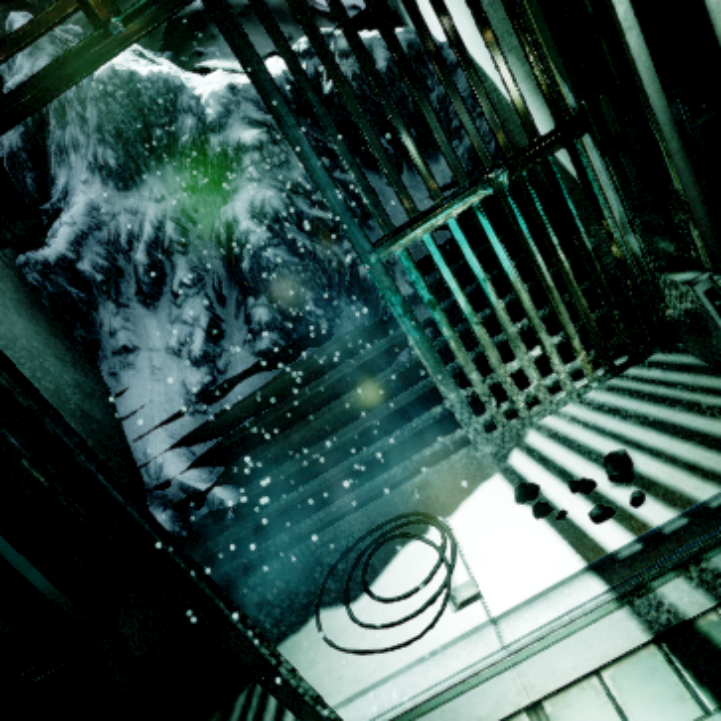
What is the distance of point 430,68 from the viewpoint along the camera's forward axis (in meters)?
4.51

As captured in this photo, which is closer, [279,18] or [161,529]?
[161,529]

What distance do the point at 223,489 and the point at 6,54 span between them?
117 inches

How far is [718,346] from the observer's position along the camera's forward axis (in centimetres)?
344

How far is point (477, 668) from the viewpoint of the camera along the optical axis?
2.90m

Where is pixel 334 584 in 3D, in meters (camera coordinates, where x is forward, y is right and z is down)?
(3.82, -0.16, 1.34)

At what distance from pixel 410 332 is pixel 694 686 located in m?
2.07

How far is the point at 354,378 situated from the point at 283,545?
125 cm

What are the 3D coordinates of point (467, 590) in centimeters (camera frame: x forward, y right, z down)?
(327, 54, 117)

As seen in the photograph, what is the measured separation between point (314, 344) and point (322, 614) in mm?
1915

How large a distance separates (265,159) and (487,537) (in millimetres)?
2860

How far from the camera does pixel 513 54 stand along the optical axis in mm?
3724

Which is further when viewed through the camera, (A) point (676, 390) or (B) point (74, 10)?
(A) point (676, 390)

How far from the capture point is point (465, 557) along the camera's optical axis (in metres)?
3.46

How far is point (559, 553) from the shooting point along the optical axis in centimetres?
317

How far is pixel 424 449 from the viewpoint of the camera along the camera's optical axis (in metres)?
4.35

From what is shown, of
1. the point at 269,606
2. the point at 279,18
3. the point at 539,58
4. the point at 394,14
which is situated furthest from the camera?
the point at 279,18

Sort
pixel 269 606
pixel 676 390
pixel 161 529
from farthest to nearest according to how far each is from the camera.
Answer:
pixel 269 606, pixel 676 390, pixel 161 529

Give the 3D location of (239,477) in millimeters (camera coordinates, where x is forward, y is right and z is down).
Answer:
(4559, -882, 841)

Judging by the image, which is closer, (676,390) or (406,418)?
(676,390)

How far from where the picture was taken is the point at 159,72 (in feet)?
14.5

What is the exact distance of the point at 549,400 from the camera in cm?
394

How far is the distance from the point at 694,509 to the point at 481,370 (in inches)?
65.6
